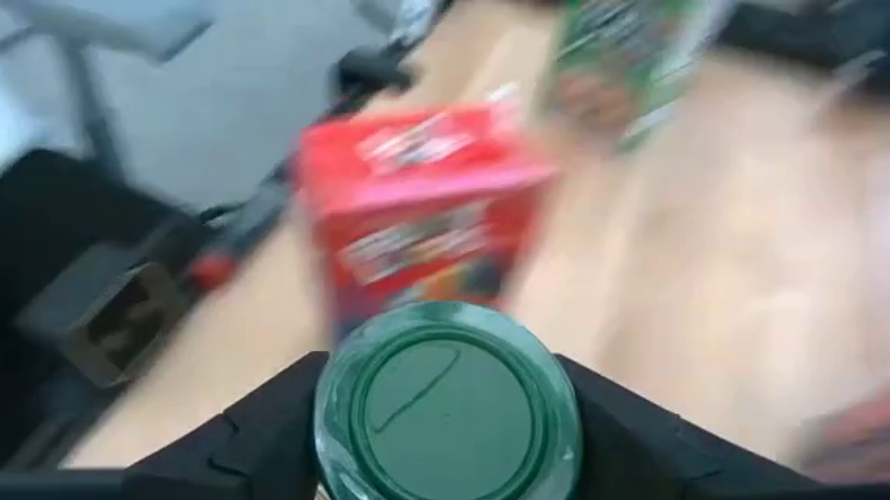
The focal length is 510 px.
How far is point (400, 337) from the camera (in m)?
0.090
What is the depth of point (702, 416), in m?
0.237
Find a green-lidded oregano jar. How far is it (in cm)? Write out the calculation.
Location: (447, 411)
Edges: (312, 432), (582, 432)
Apparent span = 582 - 312 = 270 px
Physical span ≈ 4.4 cm
Depth = focal length × physical span / apparent span = 510 × 4.4 / 270 = 8.3 cm
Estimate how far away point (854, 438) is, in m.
0.217
